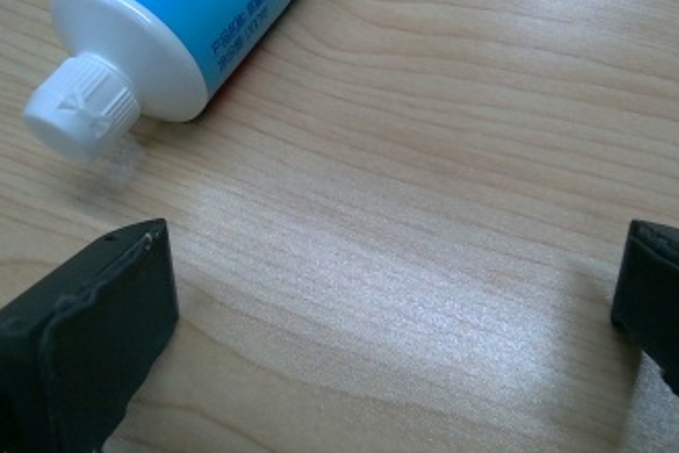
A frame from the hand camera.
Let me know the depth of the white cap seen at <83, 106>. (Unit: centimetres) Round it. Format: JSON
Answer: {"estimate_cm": 9}
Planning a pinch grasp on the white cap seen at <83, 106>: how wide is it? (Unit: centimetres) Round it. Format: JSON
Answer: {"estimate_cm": 2}
